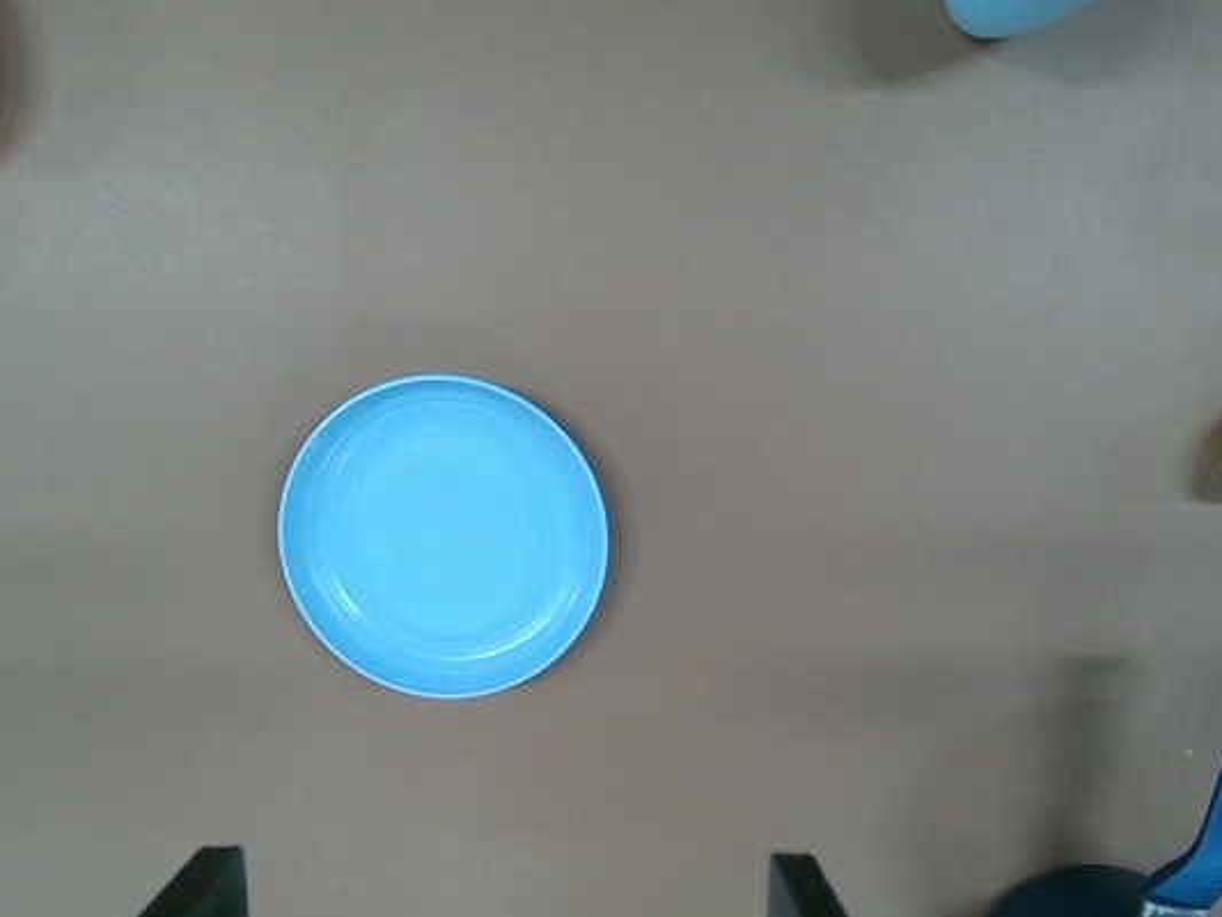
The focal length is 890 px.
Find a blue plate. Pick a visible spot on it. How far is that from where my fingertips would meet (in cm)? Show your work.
Where the fingertips would meet: at (515, 874), depth ≈ 16.4 cm
Blue plate: at (443, 530), depth ≈ 55.1 cm
Forward = object depth - fingertip depth = 55.1 - 16.4 = 38.7 cm
Right of the fingertips ≈ -7.0 cm
Down from the fingertips ≈ -7.3 cm
Total distance = √(forward² + right² + down²) = √(38.7² + (-7.0)² + (-7.3)²) = 40.0 cm
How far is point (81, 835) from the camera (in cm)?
61.7
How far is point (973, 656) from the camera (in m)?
0.560
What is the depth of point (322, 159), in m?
0.507
